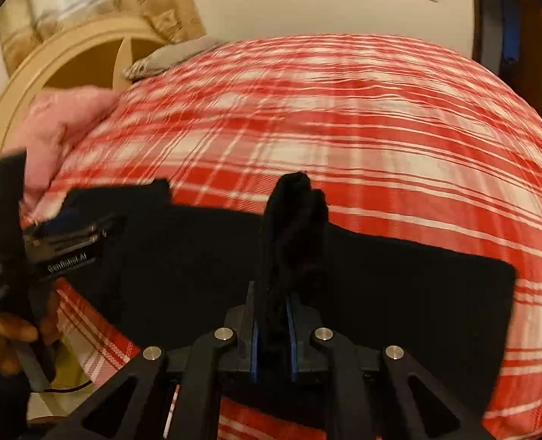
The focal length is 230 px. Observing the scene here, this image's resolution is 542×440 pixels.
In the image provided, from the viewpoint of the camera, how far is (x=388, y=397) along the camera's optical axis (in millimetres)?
46

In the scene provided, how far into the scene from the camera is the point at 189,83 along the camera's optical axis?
1.971 ft

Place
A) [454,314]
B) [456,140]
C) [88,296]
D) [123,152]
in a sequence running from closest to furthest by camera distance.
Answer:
[454,314] < [88,296] < [456,140] < [123,152]

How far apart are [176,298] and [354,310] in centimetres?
13.7

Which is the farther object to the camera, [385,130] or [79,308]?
[385,130]

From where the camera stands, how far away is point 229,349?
68mm

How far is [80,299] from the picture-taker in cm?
20.5

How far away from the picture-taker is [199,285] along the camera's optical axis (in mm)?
178

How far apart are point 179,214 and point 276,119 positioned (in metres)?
0.222

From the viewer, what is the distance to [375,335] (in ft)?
0.405

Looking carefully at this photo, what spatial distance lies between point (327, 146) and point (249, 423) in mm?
303

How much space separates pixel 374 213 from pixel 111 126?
0.742 m

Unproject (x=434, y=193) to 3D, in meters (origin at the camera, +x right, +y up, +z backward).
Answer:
(0.169, 0.029, -0.197)

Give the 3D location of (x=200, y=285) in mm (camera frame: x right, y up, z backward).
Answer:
(-57, -53, -178)

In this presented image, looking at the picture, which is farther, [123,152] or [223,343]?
[123,152]

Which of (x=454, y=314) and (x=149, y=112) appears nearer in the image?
(x=454, y=314)

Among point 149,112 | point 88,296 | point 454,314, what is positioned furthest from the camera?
point 149,112

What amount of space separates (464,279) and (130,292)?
0.286 metres

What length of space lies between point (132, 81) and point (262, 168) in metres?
1.325

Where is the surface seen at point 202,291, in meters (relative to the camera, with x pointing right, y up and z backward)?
(-0.055, -0.057, -0.174)

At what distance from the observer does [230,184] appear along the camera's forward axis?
0.265 m

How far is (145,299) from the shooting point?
0.178 m

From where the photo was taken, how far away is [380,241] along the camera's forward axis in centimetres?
17.0
